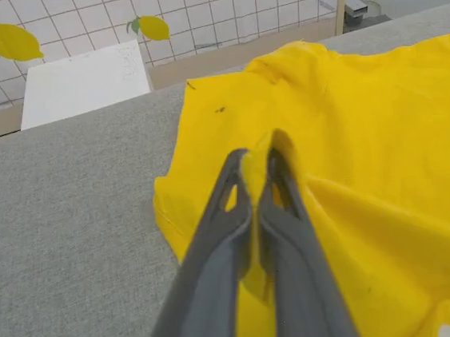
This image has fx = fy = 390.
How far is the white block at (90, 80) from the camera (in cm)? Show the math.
Actual size ~ 22.7 cm
Endpoints: (23, 99), (144, 66)
Apparent size = sqrt((144 - 23)**2 + (99 - 66)**2) = 125 px
Depth = focal length * actual size / apparent size = 390 * 22.7 / 125 = 70.8 cm
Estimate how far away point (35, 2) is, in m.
0.691
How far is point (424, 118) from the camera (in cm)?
25.7
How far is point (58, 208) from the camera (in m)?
0.248
